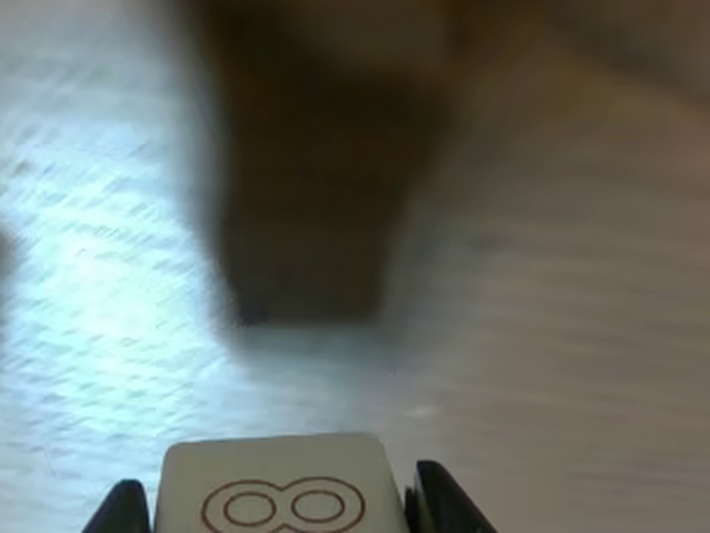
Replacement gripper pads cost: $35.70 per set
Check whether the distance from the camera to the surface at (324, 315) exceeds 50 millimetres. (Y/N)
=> Y
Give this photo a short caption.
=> Pale marked block between dark gripper tips
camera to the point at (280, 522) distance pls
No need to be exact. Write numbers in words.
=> eighty-four millimetres
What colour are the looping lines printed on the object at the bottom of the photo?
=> Reddish brown
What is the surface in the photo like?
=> It is a pale, blurry surface with faint streaks and a bright bluish-white glare on the left.
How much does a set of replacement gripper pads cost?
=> $35.70
